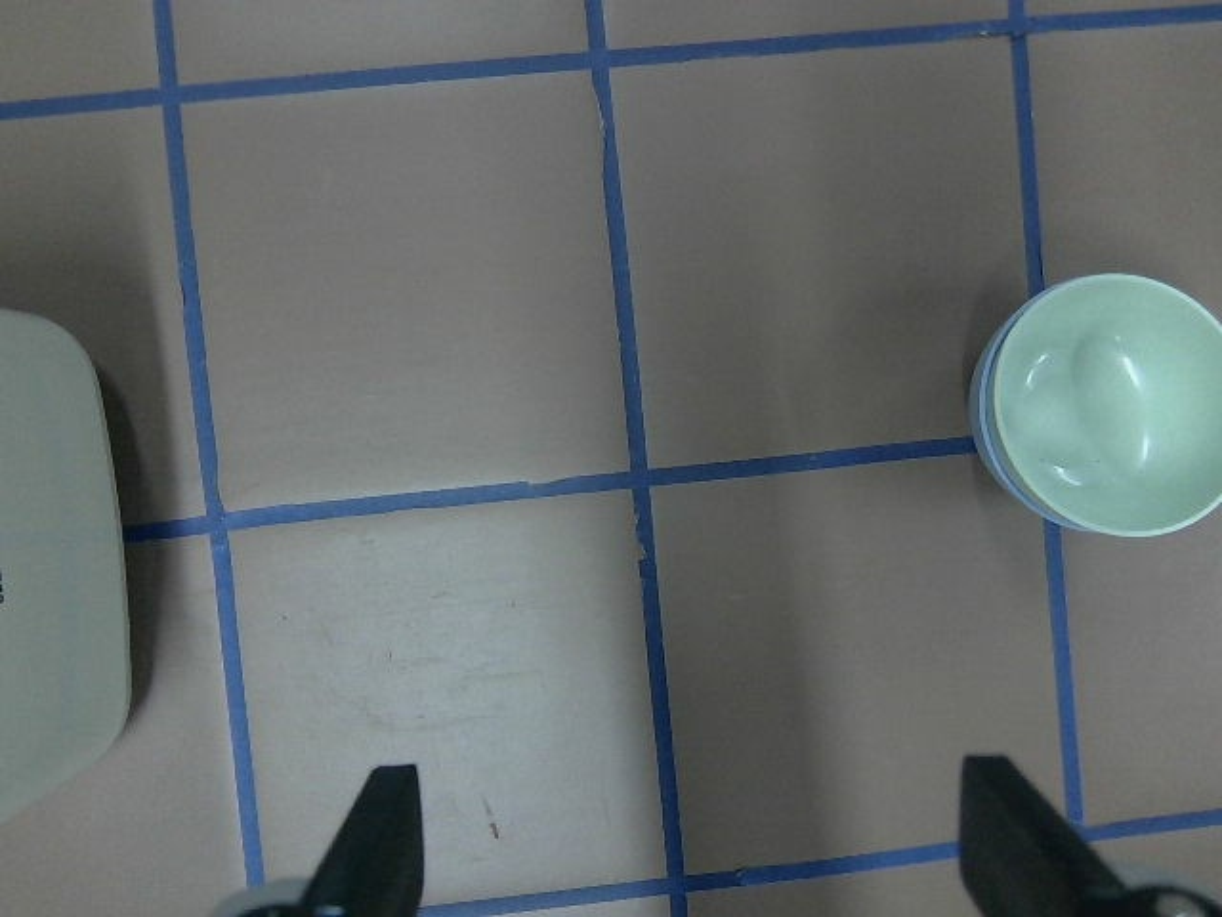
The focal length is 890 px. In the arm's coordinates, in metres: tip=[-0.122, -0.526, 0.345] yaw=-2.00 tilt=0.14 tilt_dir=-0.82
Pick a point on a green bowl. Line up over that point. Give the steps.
Green bowl: pixel (1100, 396)
Where the gripper would land: (612, 571)
Error right in the picture ≈ 0.278 m
Error up in the picture ≈ 0.093 m
Picture right, in the arm's axes = (cos(yaw), sin(yaw)) = (cos(-2.00), sin(-2.00)) = (-0.416, -0.909)
Picture up, in the arm's axes = (-sin(yaw), cos(yaw)) = (0.909, -0.416)
Move = error right * picture right + error up * picture up = 0.278 * (-0.416, -0.909) + 0.093 * (0.909, -0.416) = (-0.031, -0.291) m
Goal = tip + move = (-0.122, -0.526) + (-0.031, -0.291) = (-0.153, -0.817) m
Distance to move = sqrt((-0.031)^2 + (-0.291)^2) = 0.293 m
Lined up before moving (within 0.02 m)? 0.293 >= 0.02, so no
